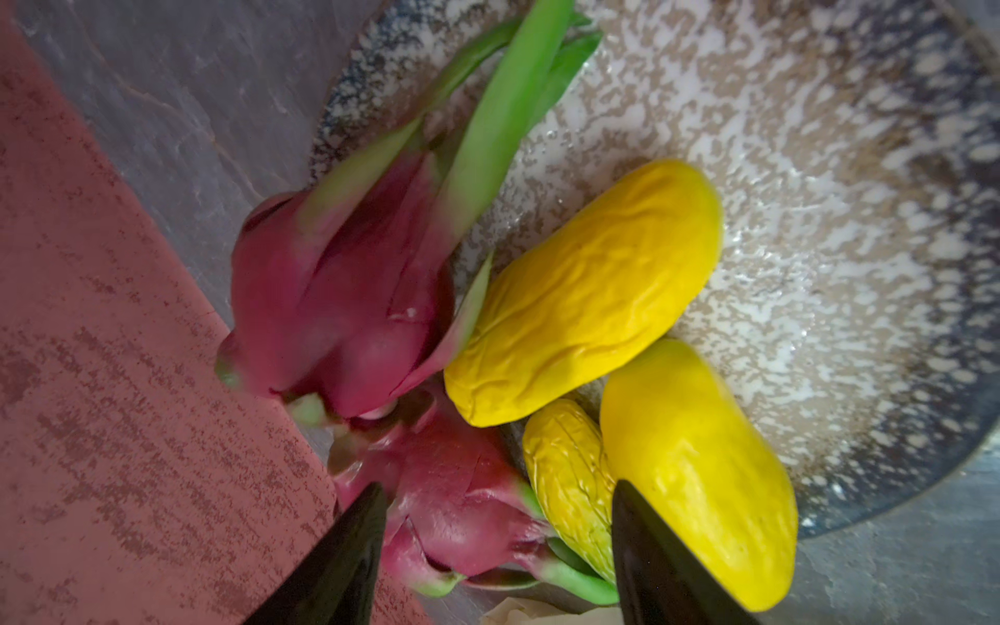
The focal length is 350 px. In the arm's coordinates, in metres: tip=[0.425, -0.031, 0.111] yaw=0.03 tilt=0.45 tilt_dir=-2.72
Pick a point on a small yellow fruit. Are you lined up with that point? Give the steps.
Small yellow fruit: pixel (685, 446)
Where the gripper would land: (539, 402)
Offset right in the image ≈ 0.049 m
Offset up in the image ≈ -0.005 m
Image right, in the arm's axes = (cos(yaw), sin(yaw)) = (cos(0.03), sin(0.03)) = (1.000, 0.030)
Image up, in the arm's axes = (-sin(yaw), cos(yaw)) = (-0.030, 1.000)
Move = offset right × image right + offset up × image up = 0.049 × (1.000, 0.030) + (-0.005) × (-0.030, 1.000) = (0.049, -0.004) m
New position = tip + move = (0.425, -0.031) + (0.049, -0.004) = (0.474, -0.035) m
Length of the move = √(0.049² + (-0.004)²) = 0.049 m
Lined up (within 0.02 m)? 0.049 ≥ 0.02, so no
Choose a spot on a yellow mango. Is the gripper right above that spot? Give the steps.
Yellow mango: pixel (591, 296)
Where the gripper would land: (539, 402)
Offset right in the image ≈ 0.010 m
Offset up in the image ≈ 0.037 m
Image right, in the arm's axes = (cos(yaw), sin(yaw)) = (cos(0.03), sin(0.03)) = (1.000, 0.030)
Image up, in the arm's axes = (-sin(yaw), cos(yaw)) = (-0.030, 1.000)
Move = offset right × image right + offset up × image up = 0.010 × (1.000, 0.030) + 0.037 × (-0.030, 1.000) = (0.009, 0.037) m
New position = tip + move = (0.425, -0.031) + (0.009, 0.037) = (0.434, 0.006) m
Length of the move = √(0.009² + 0.037²) = 0.038 m
Lined up (within 0.02 m)? 0.038 ≥ 0.02, so no
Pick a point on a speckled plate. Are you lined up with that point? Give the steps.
Speckled plate: pixel (831, 109)
Where the gripper would land: (539, 402)
Offset right in the image ≈ 0.057 m
Offset up in the image ≈ 0.082 m
Image right, in the arm's axes = (cos(yaw), sin(yaw)) = (cos(0.03), sin(0.03)) = (1.000, 0.030)
Image up, in the arm's axes = (-sin(yaw), cos(yaw)) = (-0.030, 1.000)
Move = offset right × image right + offset up × image up = 0.057 × (1.000, 0.030) + 0.082 × (-0.030, 1.000) = (0.055, 0.084) m
New position = tip + move = (0.425, -0.031) + (0.055, 0.084) = (0.480, 0.053) m
Length of the move = √(0.055² + 0.084²) = 0.100 m
Lined up (within 0.02 m)? 0.100 ≥ 0.02, so no
